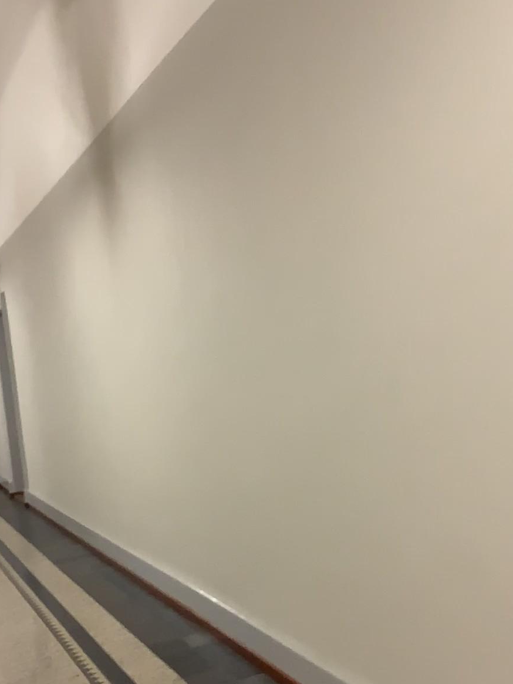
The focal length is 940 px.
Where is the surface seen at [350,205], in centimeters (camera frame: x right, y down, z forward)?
(32, -46, 325)

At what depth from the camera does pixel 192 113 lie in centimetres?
458

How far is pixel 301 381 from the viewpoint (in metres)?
3.73

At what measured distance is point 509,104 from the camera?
97.0 inches

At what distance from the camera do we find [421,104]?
2819mm

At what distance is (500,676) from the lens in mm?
2675

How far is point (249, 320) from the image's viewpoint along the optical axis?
417 cm

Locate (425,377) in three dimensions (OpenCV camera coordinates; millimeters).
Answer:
(518, 110, 2909)

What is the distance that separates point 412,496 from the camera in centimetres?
303

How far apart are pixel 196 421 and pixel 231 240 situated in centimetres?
112

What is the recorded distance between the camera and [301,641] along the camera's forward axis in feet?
12.9

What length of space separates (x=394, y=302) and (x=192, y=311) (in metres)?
1.98

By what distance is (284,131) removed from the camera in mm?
3668

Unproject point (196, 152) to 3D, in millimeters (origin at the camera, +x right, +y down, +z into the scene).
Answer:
(-290, -906, 4588)
